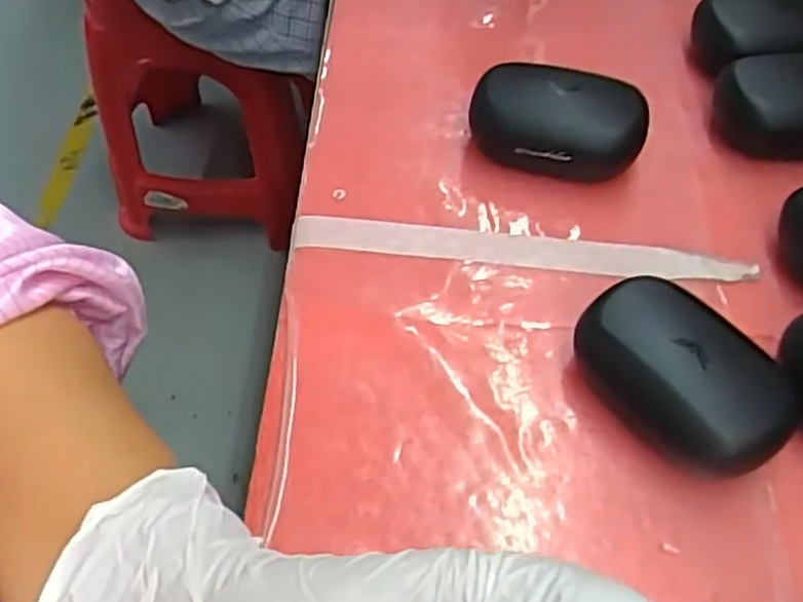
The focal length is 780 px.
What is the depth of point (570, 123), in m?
0.373
